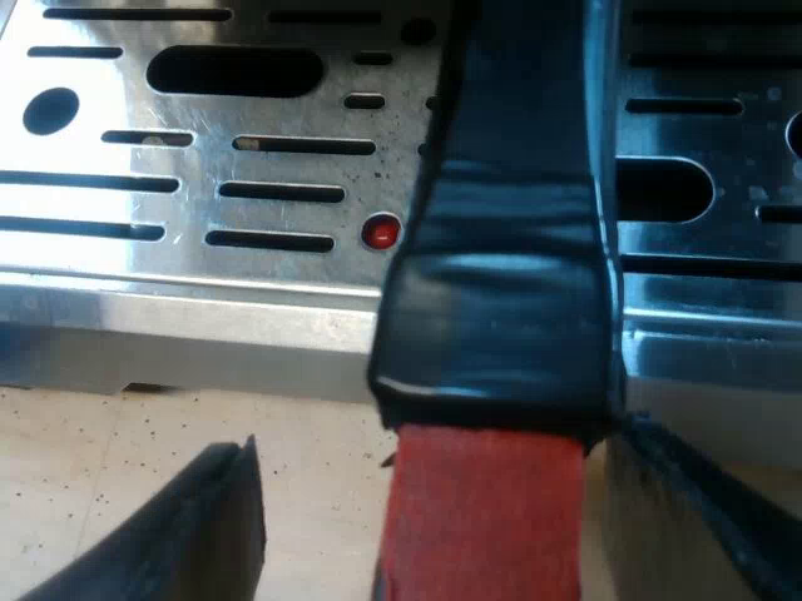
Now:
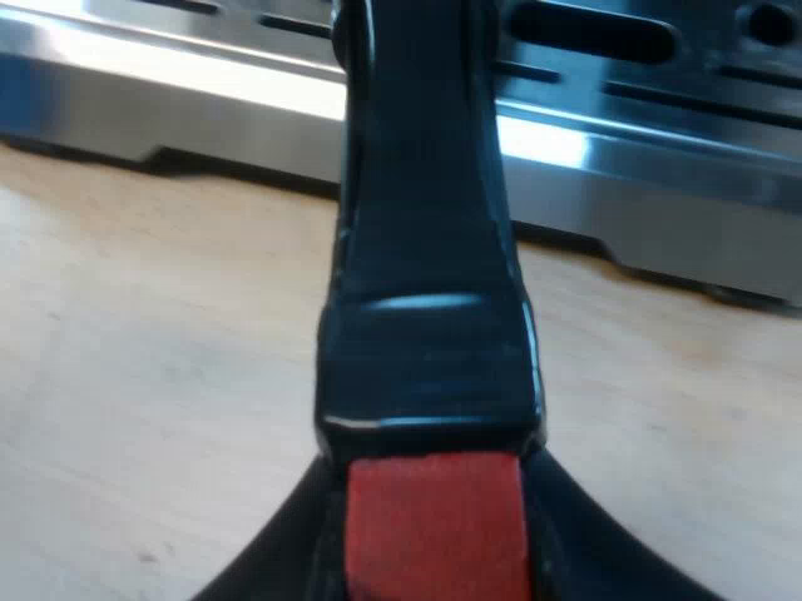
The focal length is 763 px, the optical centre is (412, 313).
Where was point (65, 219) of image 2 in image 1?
[58, 460]
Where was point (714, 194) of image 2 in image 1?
[782, 389]
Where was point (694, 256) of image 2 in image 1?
[770, 445]
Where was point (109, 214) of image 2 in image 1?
[102, 447]
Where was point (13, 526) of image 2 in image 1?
out of view
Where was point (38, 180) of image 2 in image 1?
[27, 417]
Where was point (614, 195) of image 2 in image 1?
[655, 395]
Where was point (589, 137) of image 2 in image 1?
hidden
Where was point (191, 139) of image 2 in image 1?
[166, 370]
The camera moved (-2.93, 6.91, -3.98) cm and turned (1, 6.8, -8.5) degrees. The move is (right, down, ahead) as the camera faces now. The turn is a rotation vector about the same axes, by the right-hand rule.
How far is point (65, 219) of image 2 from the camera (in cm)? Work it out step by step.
Match in image 1: (58, 460)
Lens distortion: small
With the camera's turn undone = (58, 460) rotated by (-1, -6.8, 8.5) degrees = (-81, 419)
Parallax in y = 419 − 219 = 200 px
Pixels from centre = 419 − 313 = 106 px
Depth = (focal length × move down − pixels from centre × move ahead) / parallax = (763 × 6.91 − 106 × (-3.98)) / 200 = (5272.33 − (-421.88)) / 200 = 5694.21 / 200 = 28.5 cm
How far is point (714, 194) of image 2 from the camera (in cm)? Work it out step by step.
Match in image 1: (782, 389)
Lens distortion: small
With the camera's turn undone = (782, 389) rotated by (-1, -6.8, 8.5) degrees = (662, 444)
Parallax in y = 444 − 194 = 250 px
Pixels from centre = 444 − 313 = 131 px
Depth = (focal length × move down − pixels from centre × move ahead) / parallax = (763 × 6.91 − 131 × (-3.98)) / 250 = (5272.33 − (-521.38)) / 250 = 5793.71 / 250 = 23.2 cm
